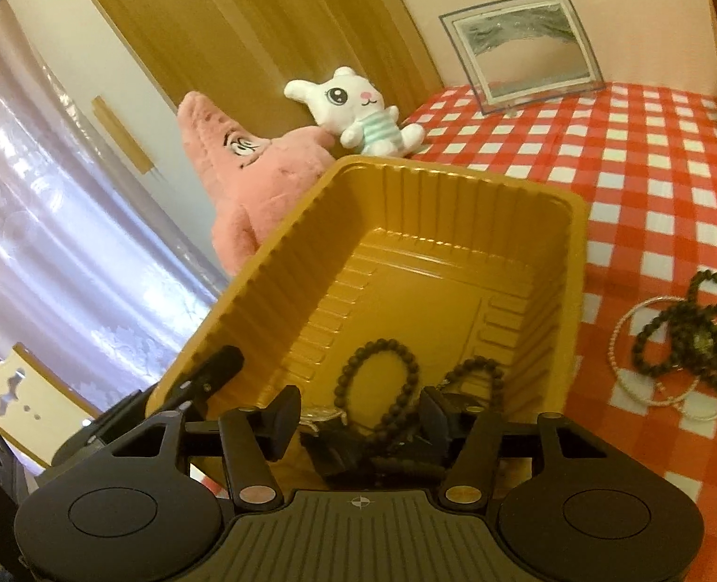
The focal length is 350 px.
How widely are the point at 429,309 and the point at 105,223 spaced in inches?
45.25

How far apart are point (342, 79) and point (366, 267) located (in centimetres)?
29.7

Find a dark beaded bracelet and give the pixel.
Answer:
[385, 360]

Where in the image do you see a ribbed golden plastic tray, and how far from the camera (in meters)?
(455, 248), 0.291 meters

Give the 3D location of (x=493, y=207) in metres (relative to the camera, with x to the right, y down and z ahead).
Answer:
(0.105, -0.066, 0.255)

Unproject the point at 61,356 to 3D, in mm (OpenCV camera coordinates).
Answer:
(-1029, 208, 871)

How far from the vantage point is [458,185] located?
25.8cm

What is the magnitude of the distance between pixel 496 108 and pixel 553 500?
0.536 meters

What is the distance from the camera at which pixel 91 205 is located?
88.5cm

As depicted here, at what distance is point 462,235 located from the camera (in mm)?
284

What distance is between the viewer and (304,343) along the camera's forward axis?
0.864 feet

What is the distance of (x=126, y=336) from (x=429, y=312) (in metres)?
1.194

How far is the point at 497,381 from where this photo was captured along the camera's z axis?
206 millimetres

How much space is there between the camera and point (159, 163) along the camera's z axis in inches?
23.70

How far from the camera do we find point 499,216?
0.257 metres

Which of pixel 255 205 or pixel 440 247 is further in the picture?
pixel 255 205

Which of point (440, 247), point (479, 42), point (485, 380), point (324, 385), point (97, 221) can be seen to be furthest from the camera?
point (97, 221)

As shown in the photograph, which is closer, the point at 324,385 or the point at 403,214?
the point at 324,385

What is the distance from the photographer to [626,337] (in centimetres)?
18.3
